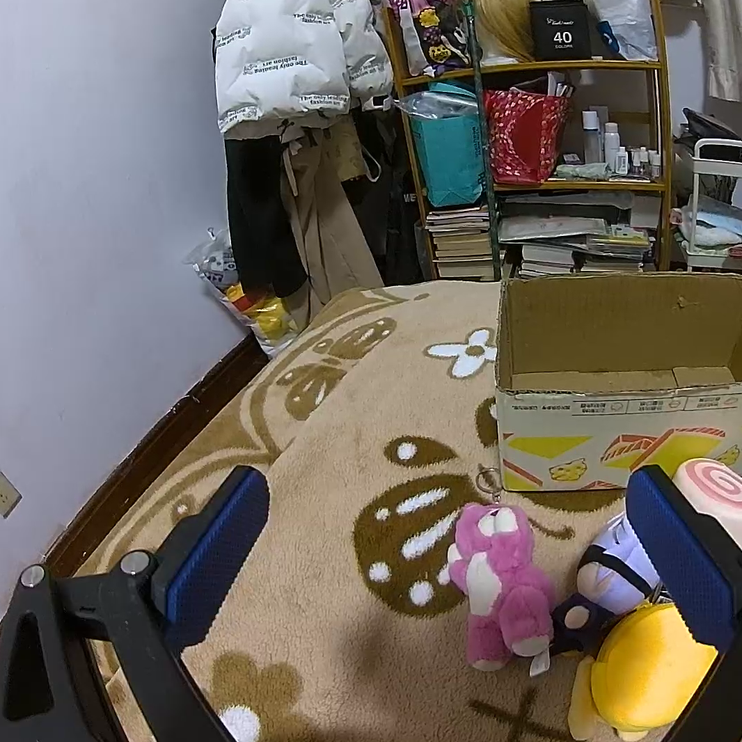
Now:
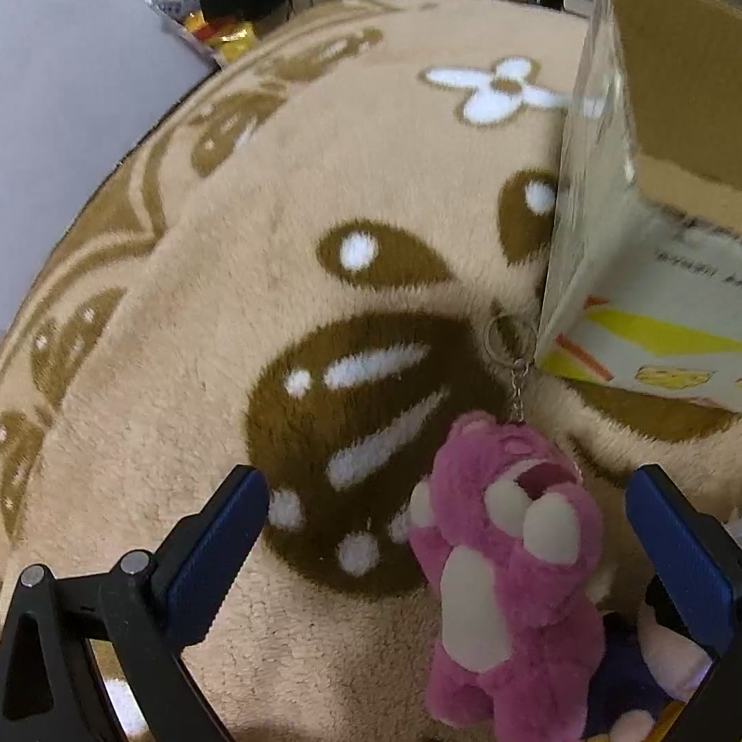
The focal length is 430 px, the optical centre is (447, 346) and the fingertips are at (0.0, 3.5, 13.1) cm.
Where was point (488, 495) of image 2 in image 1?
[480, 523]
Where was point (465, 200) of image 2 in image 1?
[458, 419]
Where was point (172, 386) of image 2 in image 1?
[302, 525]
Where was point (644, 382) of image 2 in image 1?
[558, 480]
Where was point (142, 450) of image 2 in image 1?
[283, 557]
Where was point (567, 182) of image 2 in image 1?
[498, 397]
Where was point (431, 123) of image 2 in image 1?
[434, 379]
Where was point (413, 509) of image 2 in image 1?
[449, 560]
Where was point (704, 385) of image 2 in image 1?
[588, 471]
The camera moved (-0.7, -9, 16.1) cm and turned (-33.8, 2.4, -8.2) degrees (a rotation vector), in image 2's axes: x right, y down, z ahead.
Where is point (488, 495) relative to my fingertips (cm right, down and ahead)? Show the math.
Same point in image 1: (480, 523)
Lens distortion: small
With the camera's turn undone = (480, 523) rotated by (33.8, -2.4, 8.2) degrees = (454, 261)
Disparity in y = 261 - 495 = -234 px
Pixels from centre = 261 - 346 = -85 px
Depth = (focal length * move down - pixels from centre * move ahead) / disparity = (430 * (-9) - (-85) * 16.1) / (-234) = (-3870 - (-1368.5)) / (-234) = -2501.5 / (-234) = 10.7 cm
Right of the camera ~ 1.1 cm
Down from the camera ~ 3.9 cm
From the fingertips = (right, down, depth) - fingertips = (1.1, 3.9, 10.7) - (0.0, 3.5, 13.1) = (1.1, 0.4, -2.4) cm
Is that point where the fingertips would close? yes
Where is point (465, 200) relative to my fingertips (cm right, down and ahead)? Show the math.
Same point in image 1: (458, 419)
Lens distortion: too large to triangulate
Estimated depth ~ 19.9 cm
Right of the camera ~ 0.8 cm
Down from the camera ~ -7.0 cm
From the fingertips = (right, down, depth) - fingertips = (0.8, -7.0, 19.9) - (0.0, 3.5, 13.1) = (0.8, -10.5, 6.8) cm
Is that point where the fingertips would close? no
